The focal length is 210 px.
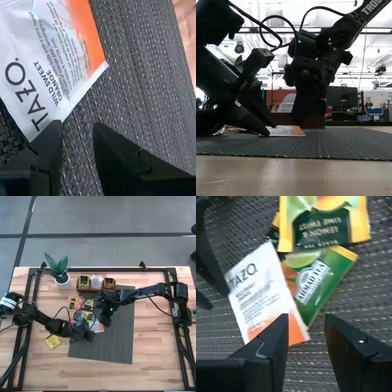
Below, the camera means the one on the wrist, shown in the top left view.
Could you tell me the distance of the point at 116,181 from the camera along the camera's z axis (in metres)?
0.078

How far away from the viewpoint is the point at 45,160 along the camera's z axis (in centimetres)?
6.5

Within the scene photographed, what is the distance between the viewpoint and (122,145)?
3.23 inches

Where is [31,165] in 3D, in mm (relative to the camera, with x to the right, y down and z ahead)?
(-20, 20, 61)

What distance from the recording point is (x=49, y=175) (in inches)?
2.37

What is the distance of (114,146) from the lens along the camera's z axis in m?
0.081

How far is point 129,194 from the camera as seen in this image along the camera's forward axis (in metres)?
0.068

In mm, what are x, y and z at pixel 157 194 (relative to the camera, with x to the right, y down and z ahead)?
(14, 23, 54)

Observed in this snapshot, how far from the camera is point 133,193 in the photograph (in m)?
0.065

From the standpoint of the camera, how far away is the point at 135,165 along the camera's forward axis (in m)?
0.068

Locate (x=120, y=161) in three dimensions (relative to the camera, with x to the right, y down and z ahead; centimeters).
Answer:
(0.7, 2.1, 7.3)

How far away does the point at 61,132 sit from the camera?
0.303 feet
